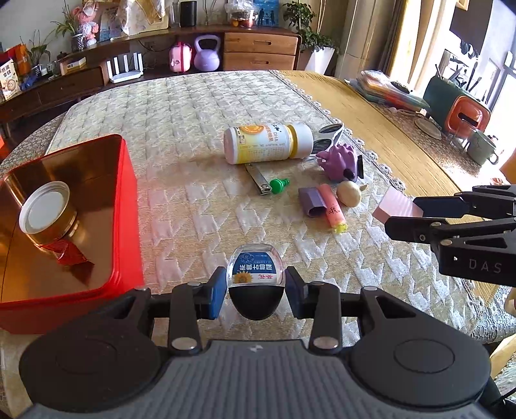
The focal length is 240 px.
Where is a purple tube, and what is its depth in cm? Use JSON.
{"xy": [311, 201], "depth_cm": 24.2}
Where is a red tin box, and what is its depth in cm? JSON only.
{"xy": [126, 206], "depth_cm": 18.5}
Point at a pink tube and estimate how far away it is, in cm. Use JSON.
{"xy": [332, 209], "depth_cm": 24.0}
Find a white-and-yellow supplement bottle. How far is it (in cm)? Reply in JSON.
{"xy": [268, 143], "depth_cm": 26.9}
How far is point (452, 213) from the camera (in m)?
0.154
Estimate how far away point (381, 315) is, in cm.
6.3
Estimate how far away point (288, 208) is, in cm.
25.5
